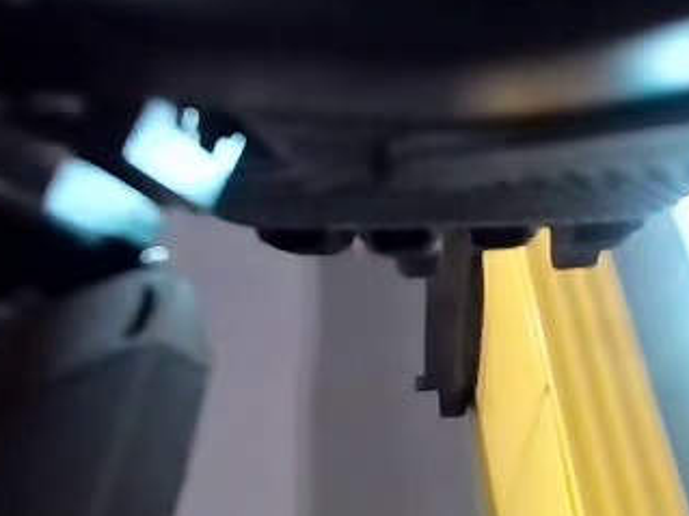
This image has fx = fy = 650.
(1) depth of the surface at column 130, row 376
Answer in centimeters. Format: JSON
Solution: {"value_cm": 7.4}
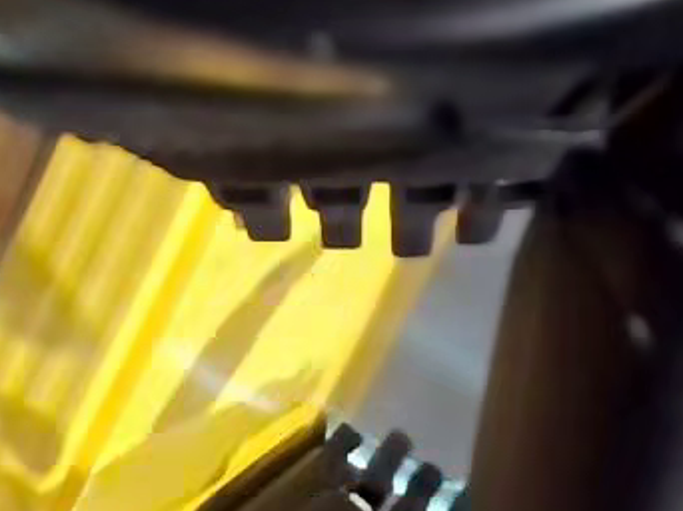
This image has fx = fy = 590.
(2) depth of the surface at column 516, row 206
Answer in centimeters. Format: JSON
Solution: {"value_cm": 9.4}
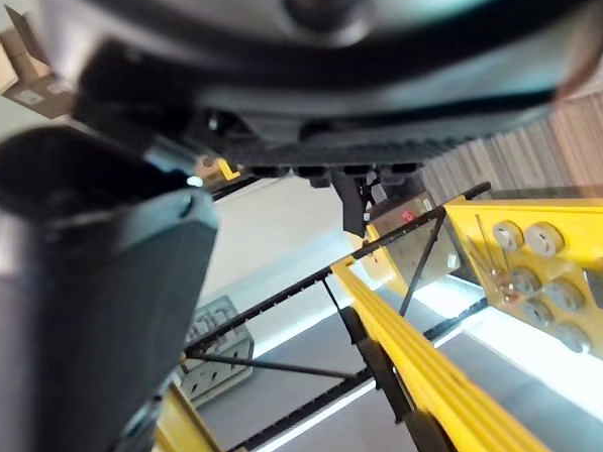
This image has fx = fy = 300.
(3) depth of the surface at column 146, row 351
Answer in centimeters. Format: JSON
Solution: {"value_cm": 6.4}
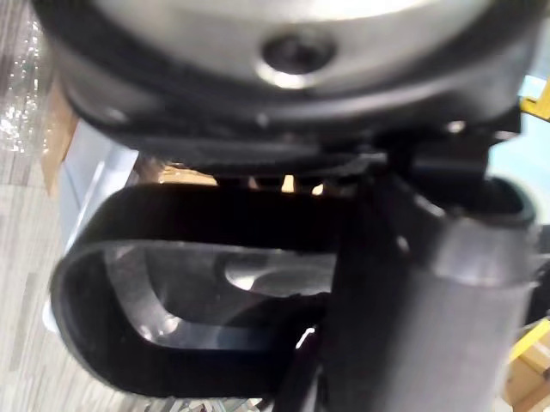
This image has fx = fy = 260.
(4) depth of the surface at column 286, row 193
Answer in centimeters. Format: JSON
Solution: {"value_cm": 9.2}
